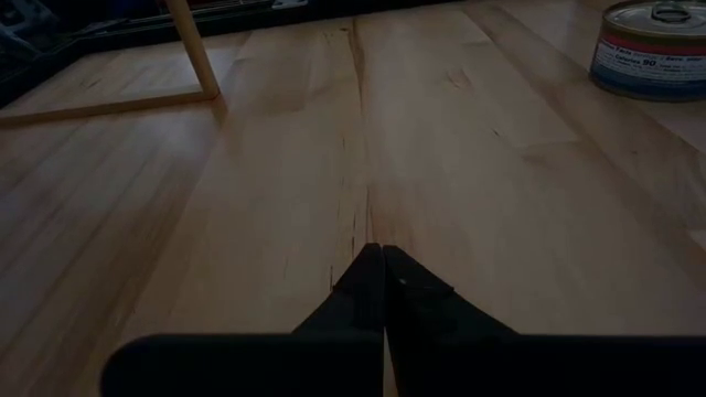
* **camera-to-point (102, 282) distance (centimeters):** 17
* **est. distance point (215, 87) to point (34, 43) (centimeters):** 31
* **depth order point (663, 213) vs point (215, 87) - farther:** point (215, 87)
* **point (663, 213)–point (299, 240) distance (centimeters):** 17
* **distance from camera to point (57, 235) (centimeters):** 21
